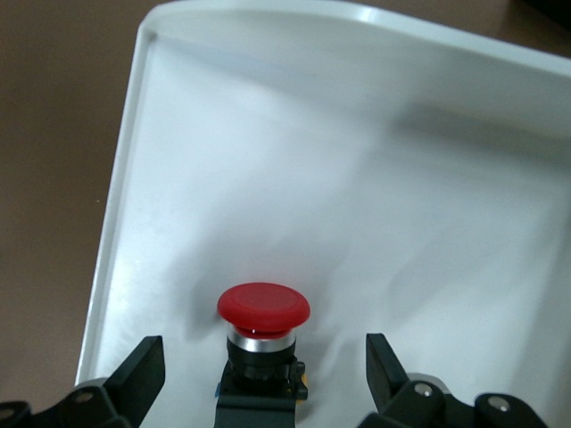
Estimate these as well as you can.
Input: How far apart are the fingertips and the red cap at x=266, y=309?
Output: Approx. 0.8 in.
